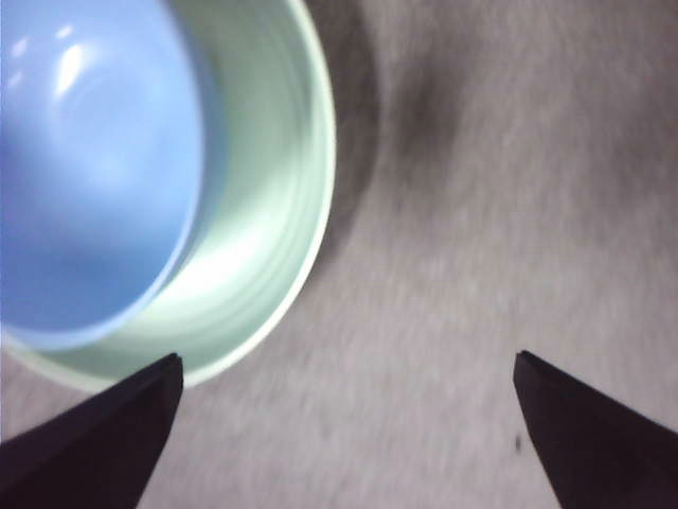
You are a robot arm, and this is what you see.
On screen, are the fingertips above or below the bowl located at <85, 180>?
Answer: below
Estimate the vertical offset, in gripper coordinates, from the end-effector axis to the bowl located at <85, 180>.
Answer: up 2.5cm
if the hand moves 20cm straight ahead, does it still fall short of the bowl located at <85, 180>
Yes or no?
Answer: no
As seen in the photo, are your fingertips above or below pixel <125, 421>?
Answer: above
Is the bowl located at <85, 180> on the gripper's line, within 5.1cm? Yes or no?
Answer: no
